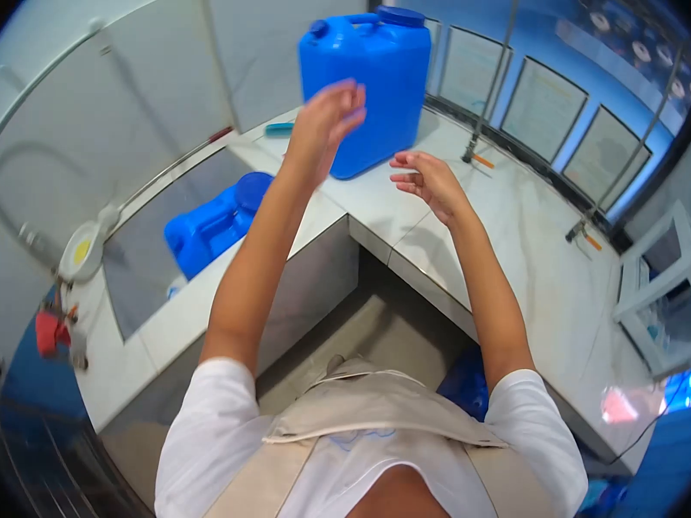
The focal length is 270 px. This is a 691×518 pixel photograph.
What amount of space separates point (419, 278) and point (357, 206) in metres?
0.232

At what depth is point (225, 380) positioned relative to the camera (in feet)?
0.720

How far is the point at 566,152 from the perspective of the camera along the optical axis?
59.1cm

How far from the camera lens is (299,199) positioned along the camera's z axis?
0.924 feet

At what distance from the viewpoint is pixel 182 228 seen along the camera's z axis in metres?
0.529

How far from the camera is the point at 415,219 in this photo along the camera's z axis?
2.057 ft

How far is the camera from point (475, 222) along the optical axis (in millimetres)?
324

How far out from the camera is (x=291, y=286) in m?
0.699

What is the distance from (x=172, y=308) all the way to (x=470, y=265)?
0.632m

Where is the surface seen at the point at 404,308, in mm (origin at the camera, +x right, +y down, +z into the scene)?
(320, 270, 1401)

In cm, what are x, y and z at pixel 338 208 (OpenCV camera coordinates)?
(-1.8, -12.4, 65.0)

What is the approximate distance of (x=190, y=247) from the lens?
0.536 metres

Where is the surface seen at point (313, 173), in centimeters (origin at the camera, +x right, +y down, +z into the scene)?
(-3.5, -9.2, 27.4)

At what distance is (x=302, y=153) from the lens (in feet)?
0.836
